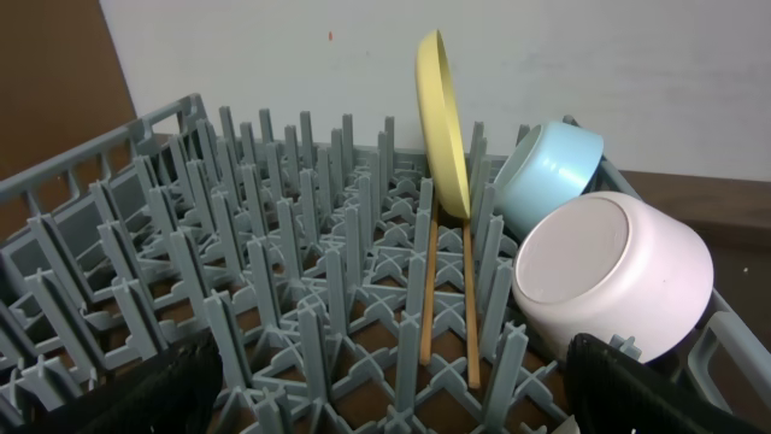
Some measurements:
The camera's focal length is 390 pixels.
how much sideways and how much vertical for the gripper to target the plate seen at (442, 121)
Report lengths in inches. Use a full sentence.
Aiming the tool tip at the plate seen at (442, 121) without moving forward requires 1.7 inches to the right and 0.2 inches up.
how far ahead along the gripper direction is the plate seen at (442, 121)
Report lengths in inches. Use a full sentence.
Counting only the direction the gripper points, the plate seen at (442, 121) is ahead of the jaw tips by 9.4 inches.
